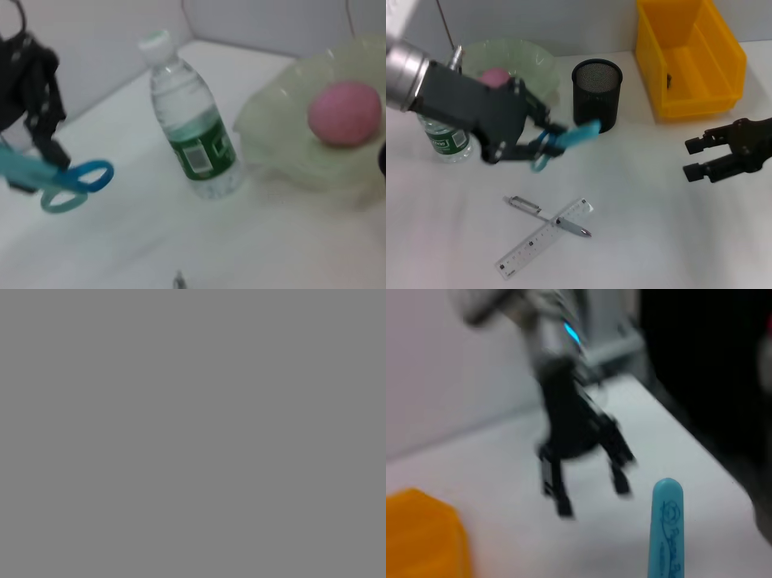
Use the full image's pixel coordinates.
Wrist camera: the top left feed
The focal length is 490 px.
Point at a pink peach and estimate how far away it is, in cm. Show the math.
Location: (344, 111)
Edges: (344, 82), (344, 146)
Size in the image = 146 - 82 = 64 px
True size ≈ 6.2 cm
Depth = focal length × true size / size in the image = 490 × 6.2 / 64 = 47.5 cm
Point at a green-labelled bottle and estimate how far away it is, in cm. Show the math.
Location: (191, 130)
Edges: (149, 36), (228, 193)
Size in the image = √((228 - 149)² + (193 - 36)²) = 176 px
True size ≈ 18.3 cm
Depth = focal length × true size / size in the image = 490 × 18.3 / 176 = 50.9 cm
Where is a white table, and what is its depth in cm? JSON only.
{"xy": [111, 268], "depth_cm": 52.2}
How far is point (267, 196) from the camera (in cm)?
50.0
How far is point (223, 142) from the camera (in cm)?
50.0
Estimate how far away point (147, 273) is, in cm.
49.2
